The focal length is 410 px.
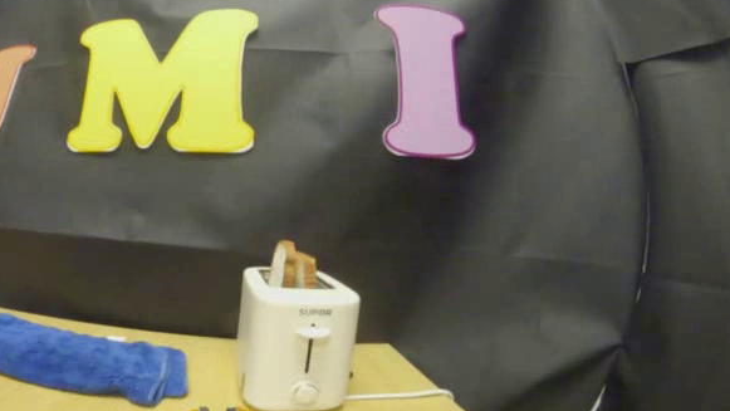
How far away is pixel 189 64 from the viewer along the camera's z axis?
642 millimetres

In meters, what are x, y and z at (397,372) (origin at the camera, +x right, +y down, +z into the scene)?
(0.067, 0.281, 0.595)

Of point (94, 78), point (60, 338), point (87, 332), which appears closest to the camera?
point (60, 338)

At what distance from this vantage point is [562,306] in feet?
2.243

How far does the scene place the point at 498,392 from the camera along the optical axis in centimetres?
67.7

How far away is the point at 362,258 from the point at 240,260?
20.2 cm

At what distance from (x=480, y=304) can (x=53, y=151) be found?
833 millimetres

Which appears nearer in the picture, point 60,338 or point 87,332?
point 60,338

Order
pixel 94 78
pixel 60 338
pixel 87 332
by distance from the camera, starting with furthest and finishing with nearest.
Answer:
pixel 94 78 > pixel 87 332 > pixel 60 338

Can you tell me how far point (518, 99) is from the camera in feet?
2.230

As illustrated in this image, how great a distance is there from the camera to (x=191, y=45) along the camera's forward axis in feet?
2.114

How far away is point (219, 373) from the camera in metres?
0.514

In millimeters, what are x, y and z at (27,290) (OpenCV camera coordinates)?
(-632, 174, 579)

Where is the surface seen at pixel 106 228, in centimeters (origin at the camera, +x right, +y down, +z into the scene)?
(-43.5, 3.5, 60.4)

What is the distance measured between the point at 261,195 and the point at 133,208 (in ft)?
0.732

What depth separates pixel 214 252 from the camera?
637 mm

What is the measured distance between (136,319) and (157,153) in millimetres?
342

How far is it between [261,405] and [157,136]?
0.516m

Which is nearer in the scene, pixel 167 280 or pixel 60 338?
pixel 60 338

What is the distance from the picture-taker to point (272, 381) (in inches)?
16.50

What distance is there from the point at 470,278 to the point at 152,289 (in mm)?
548

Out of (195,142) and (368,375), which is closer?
(368,375)

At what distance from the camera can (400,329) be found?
715 mm
